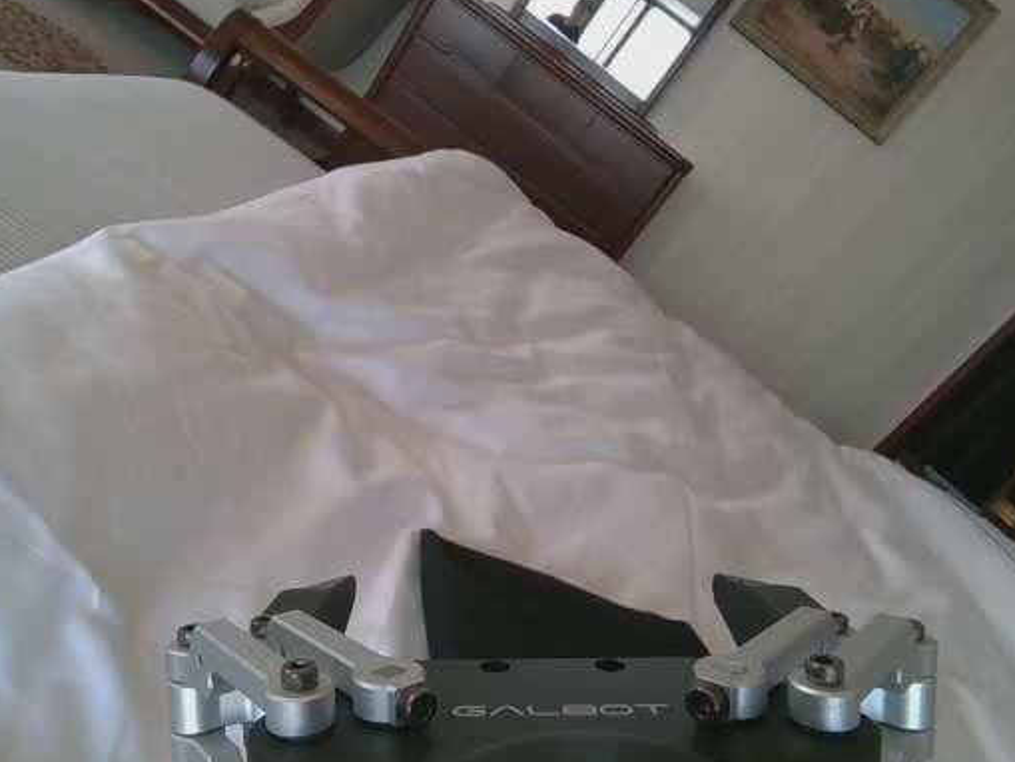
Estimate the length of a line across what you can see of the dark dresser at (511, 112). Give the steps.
Physical size ≈ 111.9 cm
Endpoints: (405, 33), (649, 216)
Apparent size = sqrt((649 - 405)^2 + (216 - 33)^2) = 305 px
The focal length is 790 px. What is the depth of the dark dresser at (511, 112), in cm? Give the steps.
Depth = focal length * physical size / apparent size = 790 * 111.9 / 305 = 289.8 cm
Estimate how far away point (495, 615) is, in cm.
41.8
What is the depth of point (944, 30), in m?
3.058
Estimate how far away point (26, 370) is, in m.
0.304
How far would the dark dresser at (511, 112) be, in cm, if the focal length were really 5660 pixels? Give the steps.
Depth = focal length * physical size / apparent size = 5660 * 111.9 / 305 = 2076.6 cm
